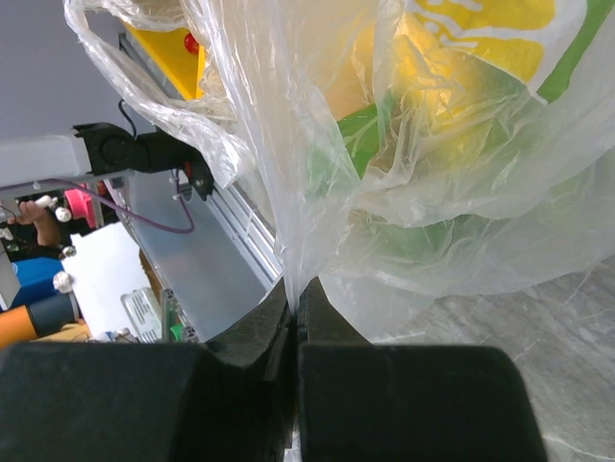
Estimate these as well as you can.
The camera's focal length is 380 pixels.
Input: How much farther away does the spot at pixel (245, 252) sit than the spot at pixel (396, 171)?
Output: 33.3cm.
Input: Camera distance of the spot at pixel (271, 397)?
Output: 5.9cm.
Input: How far is the spot at pixel (16, 308) from me, looking through this camera?
Output: 234.2cm.
Input: Could you check if the spot at pixel (108, 318) is closer to the camera than 300cm? Write 1 for yes and 0 for no.
Output: 1
Input: What's the camera depth reading for the spot at pixel (346, 334)?
Output: 8.3cm.
